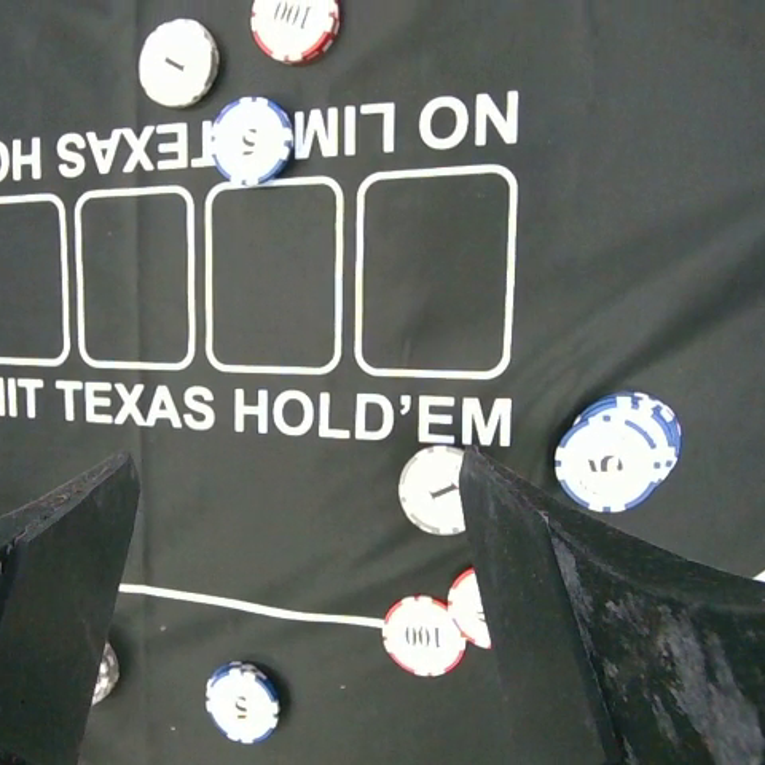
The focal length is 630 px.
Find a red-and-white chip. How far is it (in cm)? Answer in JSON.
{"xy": [423, 638], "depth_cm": 30.2}
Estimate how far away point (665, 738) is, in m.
0.066
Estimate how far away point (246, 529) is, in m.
0.328
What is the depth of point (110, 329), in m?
0.340
